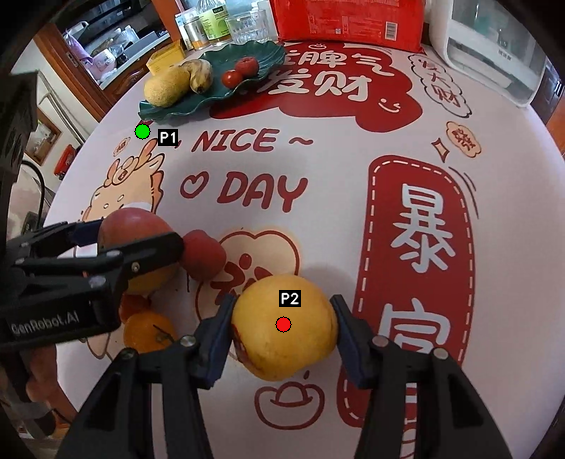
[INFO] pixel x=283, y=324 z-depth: 8.7 cm.
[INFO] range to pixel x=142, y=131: 24.7 cm.
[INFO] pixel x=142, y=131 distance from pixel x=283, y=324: 33.8 cm.
